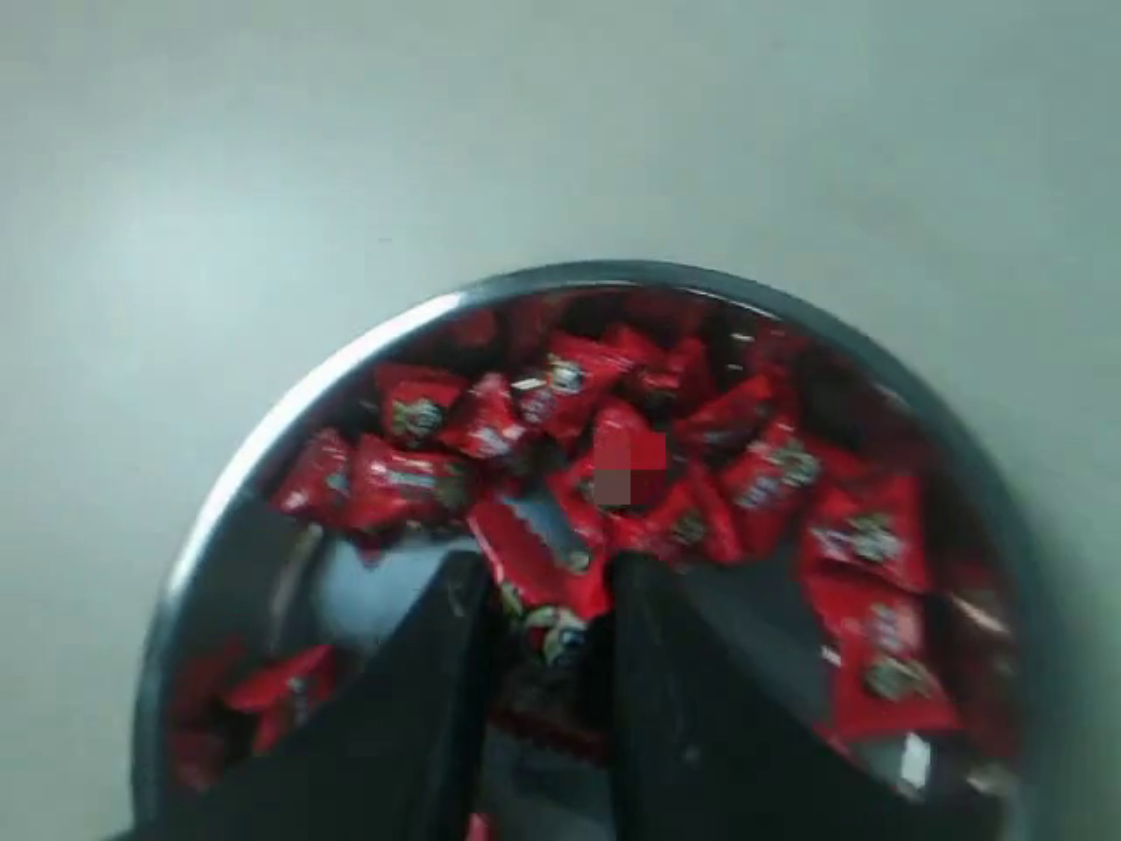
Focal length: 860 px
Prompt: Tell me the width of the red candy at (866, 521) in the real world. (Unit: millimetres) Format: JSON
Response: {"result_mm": 29}

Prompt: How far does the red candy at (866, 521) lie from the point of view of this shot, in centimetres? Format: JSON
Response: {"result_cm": 23.6}

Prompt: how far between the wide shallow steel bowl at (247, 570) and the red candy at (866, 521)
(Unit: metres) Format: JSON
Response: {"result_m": 0.180}

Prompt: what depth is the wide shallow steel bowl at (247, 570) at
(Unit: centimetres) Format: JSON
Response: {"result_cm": 26.1}

